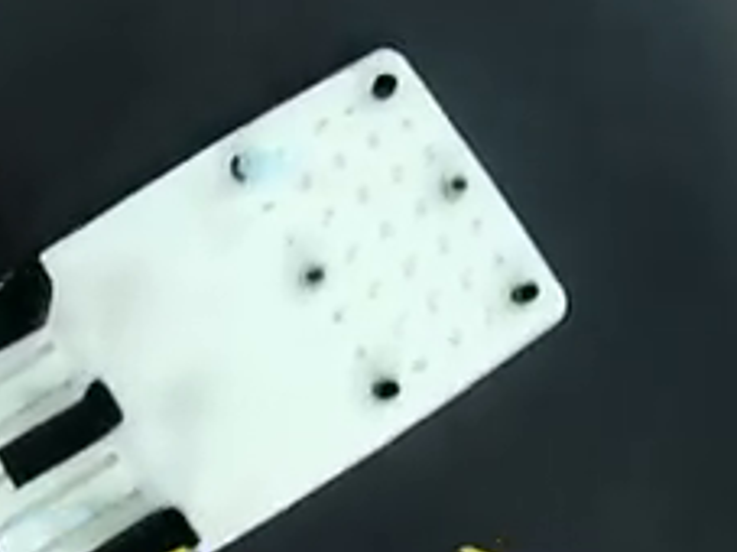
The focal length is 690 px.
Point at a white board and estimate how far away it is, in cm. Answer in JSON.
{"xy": [332, 271], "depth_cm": 31.6}
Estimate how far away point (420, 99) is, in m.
0.330
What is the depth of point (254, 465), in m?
0.302
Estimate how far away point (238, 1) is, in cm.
33.4
